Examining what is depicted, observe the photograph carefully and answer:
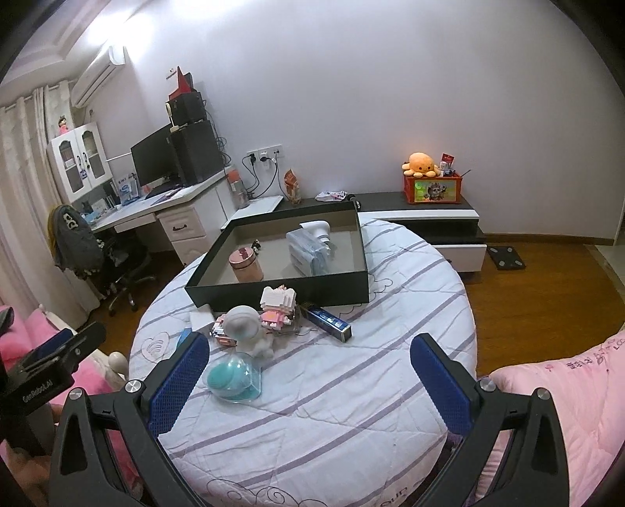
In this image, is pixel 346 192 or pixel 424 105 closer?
pixel 424 105

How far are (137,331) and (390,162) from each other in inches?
57.67

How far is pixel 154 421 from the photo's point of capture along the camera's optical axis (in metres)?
0.055

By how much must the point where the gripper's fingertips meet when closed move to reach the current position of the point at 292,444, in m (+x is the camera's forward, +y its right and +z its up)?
(0.057, -0.016, -0.135)

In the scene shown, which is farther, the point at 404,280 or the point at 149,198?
the point at 149,198

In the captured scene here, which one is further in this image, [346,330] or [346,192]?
[346,192]

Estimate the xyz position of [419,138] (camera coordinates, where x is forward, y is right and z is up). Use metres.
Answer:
(1.166, 0.662, 0.765)

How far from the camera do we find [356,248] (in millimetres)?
431

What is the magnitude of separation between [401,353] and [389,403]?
0.203ft

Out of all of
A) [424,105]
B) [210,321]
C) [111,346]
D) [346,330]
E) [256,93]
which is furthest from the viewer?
[111,346]

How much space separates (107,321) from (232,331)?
2170mm

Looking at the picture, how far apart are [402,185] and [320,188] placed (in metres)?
0.536

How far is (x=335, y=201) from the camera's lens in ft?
4.586

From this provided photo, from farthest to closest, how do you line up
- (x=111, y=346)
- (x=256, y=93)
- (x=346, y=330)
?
(x=111, y=346), (x=256, y=93), (x=346, y=330)

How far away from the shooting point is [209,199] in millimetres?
1270

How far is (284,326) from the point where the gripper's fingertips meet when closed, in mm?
188

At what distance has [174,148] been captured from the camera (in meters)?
1.129

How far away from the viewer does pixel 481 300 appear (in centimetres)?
104.9

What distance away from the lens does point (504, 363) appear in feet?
2.434

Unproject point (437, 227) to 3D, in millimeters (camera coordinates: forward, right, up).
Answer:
(1120, 679, 206)

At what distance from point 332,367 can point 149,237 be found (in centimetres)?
257.2

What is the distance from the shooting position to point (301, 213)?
50.0 centimetres

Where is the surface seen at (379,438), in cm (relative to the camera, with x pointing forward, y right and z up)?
(17.5, 6.7, -15.9)

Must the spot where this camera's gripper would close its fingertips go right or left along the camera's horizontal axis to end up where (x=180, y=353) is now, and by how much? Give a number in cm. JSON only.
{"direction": "left", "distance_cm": 5.4}

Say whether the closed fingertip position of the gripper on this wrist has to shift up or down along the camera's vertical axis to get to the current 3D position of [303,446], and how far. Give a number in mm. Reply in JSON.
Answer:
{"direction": "down", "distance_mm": 134}

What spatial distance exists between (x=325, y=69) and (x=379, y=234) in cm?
121.3

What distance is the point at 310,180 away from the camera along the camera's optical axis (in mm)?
1484
